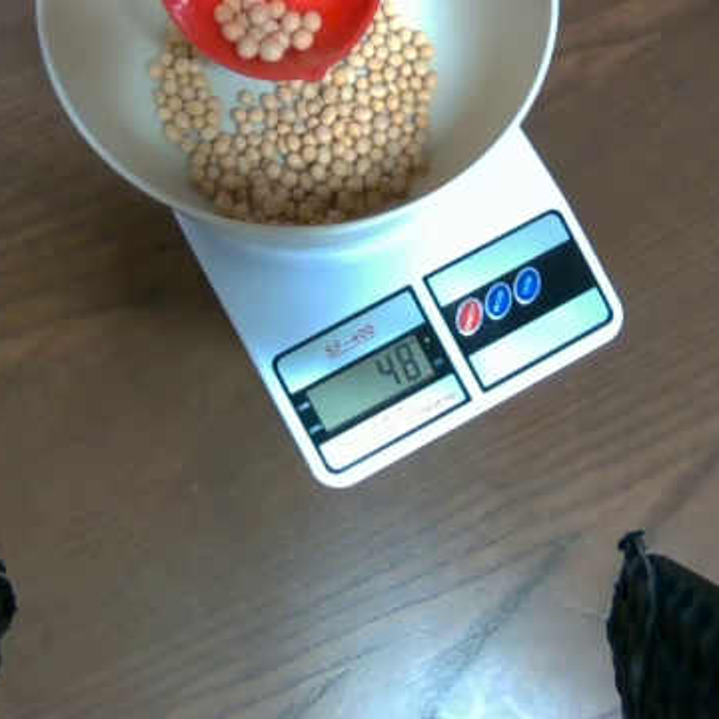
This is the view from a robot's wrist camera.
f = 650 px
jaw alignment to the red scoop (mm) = left 37, up 71
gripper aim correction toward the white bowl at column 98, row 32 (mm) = left 75, up 76
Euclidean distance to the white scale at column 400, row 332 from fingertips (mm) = 187
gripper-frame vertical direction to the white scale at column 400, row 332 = down
